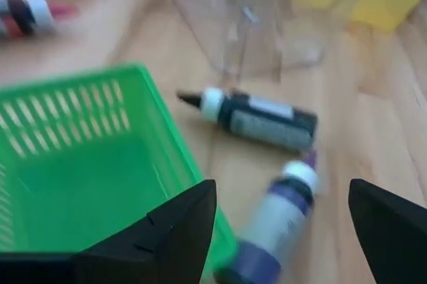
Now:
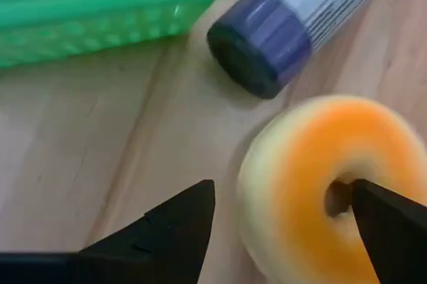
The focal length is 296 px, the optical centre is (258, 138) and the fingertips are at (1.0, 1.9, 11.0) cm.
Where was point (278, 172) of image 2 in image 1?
out of view
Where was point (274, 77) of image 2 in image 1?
out of view
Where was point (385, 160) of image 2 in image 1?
out of view
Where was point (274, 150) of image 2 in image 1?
out of view
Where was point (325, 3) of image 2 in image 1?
[281, 237]
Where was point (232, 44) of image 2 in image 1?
[232, 278]
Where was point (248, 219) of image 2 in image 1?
out of view
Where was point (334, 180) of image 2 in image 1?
out of view
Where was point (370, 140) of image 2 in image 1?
out of view
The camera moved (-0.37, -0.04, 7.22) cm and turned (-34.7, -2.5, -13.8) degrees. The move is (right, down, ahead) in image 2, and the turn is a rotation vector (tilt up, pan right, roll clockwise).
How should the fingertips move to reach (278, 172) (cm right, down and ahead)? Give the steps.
Match in image 1: out of view, so can't triangulate
Estimated depth ≈ 9.7 cm
Right of the camera = (x - centre x) · depth / focal length = (278 - 258) · 9.7 / 296 = 0.7 cm
Down from the camera = (y - centre y) · depth / focal length = (172 - 138) · 9.7 / 296 = 1.1 cm
Offset = (right, down, depth) - fingertips = (0.7, 1.1, 9.7) - (1.0, 1.9, 11.0) = (-0.3, -0.8, -1.3) cm
Would closing now pinch that exact spot? maybe
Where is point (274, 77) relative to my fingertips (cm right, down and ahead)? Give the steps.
Match in image 1: out of view, so can't triangulate
Estimated depth ≈ 10.0 cm
Right of the camera = (x - centre x) · depth / focal length = (274 - 258) · 10.0 / 296 = 0.5 cm
Down from the camera = (y - centre y) · depth / focal length = (77 - 138) · 10.0 / 296 = -2.1 cm
Offset = (right, down, depth) - fingertips = (0.5, -2.1, 10.0) - (1.0, 1.9, 11.0) = (-0.5, -4.0, -1.0) cm
Would closing now pinch that exact spot? no
